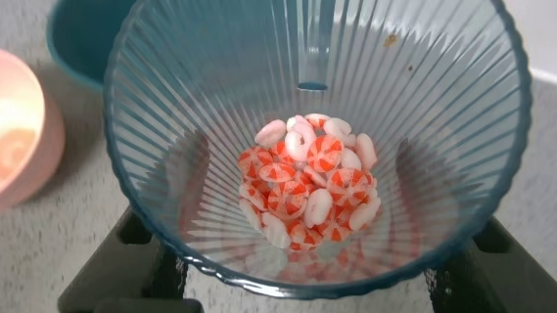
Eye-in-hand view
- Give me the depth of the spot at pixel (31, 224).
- ~29.0 centimeters
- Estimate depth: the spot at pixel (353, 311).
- ~27.2 centimeters
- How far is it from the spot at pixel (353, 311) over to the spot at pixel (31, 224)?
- ~30.5 centimeters
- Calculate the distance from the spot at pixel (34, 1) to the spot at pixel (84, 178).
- ~23.2 centimeters
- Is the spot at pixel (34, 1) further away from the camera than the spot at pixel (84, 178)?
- yes
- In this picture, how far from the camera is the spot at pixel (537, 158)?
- ~31.9 centimeters
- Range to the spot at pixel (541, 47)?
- ~32.2 centimeters
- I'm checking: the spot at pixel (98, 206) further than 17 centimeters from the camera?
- yes
